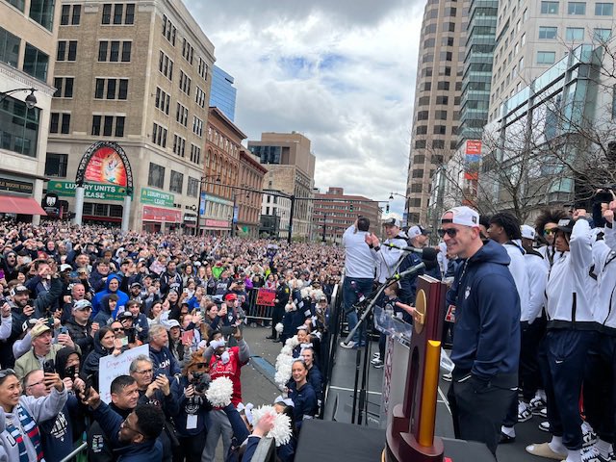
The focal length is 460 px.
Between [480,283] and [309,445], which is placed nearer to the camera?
[309,445]

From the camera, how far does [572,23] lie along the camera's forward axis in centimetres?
4766

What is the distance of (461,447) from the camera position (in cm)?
225

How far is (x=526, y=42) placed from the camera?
48094mm

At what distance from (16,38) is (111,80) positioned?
16.4m

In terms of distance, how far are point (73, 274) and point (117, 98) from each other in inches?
1559

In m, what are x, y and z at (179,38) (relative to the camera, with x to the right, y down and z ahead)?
(-13.99, -20.91, 50.03)

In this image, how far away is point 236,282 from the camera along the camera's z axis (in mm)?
14898

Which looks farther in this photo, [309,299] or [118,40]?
[118,40]

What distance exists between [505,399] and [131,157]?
45.3 meters

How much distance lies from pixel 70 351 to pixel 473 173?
1817cm

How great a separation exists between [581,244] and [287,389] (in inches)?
149

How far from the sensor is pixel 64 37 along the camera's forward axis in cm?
4594

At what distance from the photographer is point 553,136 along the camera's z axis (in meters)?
13.7

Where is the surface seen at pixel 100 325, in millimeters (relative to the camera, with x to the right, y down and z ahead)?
(-3358, 1535, 7438)

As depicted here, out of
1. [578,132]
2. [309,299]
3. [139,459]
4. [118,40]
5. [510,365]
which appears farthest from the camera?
[118,40]

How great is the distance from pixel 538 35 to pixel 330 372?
52521 millimetres

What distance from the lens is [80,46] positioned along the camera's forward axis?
45.6 meters

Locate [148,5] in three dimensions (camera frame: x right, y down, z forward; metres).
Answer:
(-15.14, -21.45, 43.66)

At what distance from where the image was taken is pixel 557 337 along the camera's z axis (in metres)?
4.16

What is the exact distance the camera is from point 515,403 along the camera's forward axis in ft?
14.6

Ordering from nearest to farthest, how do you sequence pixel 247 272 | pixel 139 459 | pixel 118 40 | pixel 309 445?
pixel 309 445, pixel 139 459, pixel 247 272, pixel 118 40

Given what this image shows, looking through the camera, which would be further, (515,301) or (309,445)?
(515,301)
